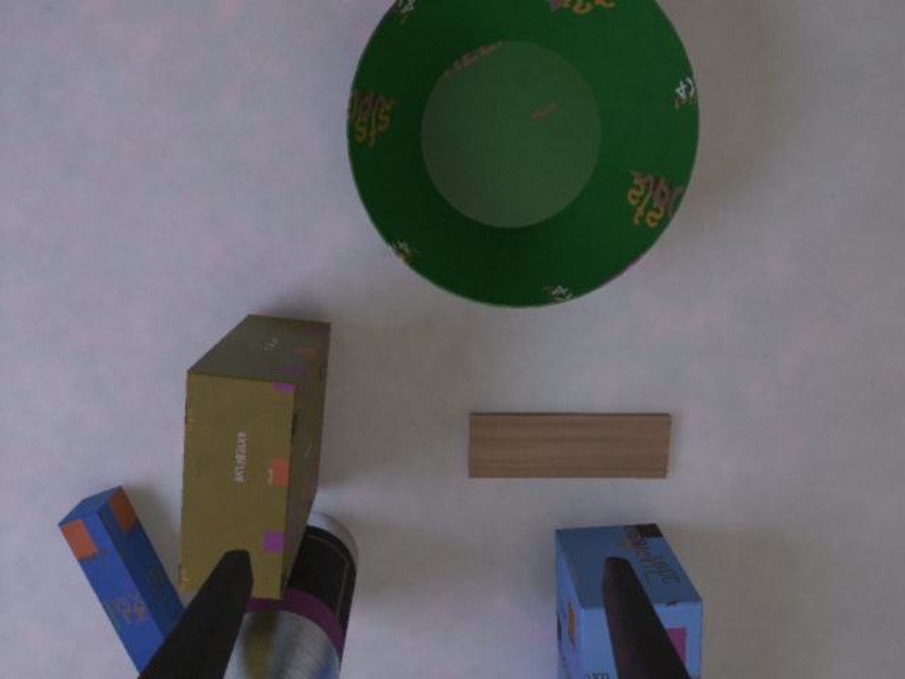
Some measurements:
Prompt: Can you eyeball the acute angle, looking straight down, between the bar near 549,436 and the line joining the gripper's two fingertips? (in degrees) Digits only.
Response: 0

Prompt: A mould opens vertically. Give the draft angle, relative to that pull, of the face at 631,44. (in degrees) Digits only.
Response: 29

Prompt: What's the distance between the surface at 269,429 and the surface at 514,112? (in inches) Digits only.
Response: 6.7

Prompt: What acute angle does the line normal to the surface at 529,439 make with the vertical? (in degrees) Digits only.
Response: 0

